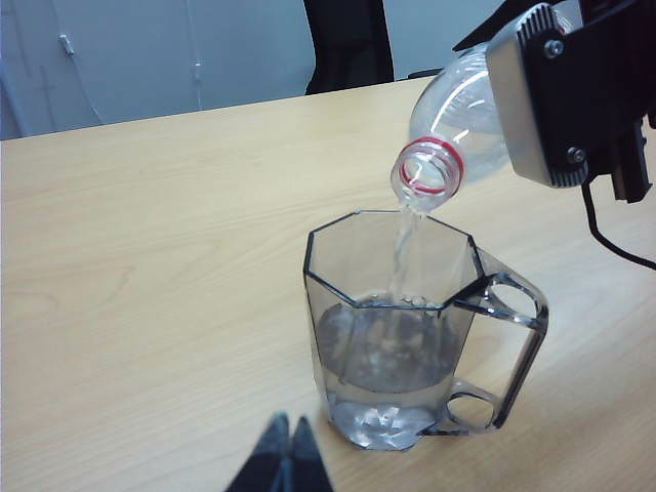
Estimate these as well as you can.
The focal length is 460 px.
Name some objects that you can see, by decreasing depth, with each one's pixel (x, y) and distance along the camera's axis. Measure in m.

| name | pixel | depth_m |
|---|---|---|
| black office chair | [351, 43] | 1.485 |
| clear plastic mug | [387, 347] | 0.193 |

